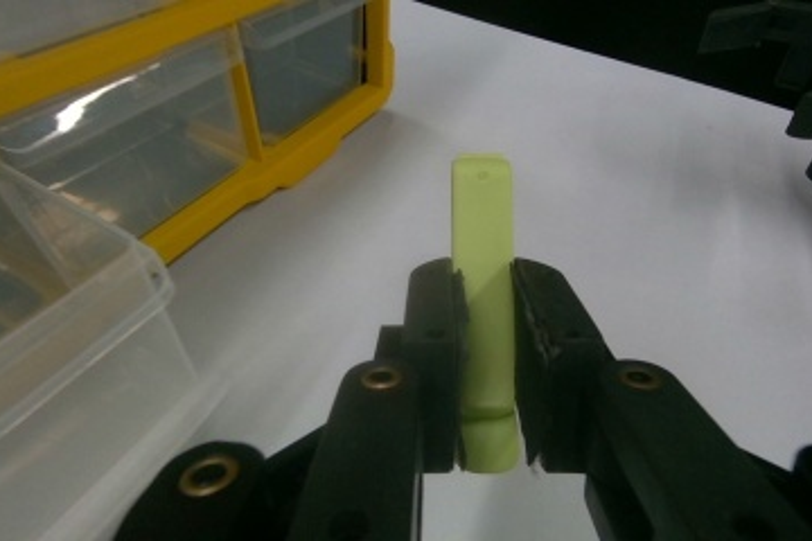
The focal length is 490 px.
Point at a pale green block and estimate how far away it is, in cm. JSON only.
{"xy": [483, 240], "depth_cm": 9.0}
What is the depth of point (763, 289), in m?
0.302
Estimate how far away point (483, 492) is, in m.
0.203
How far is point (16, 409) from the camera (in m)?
0.119
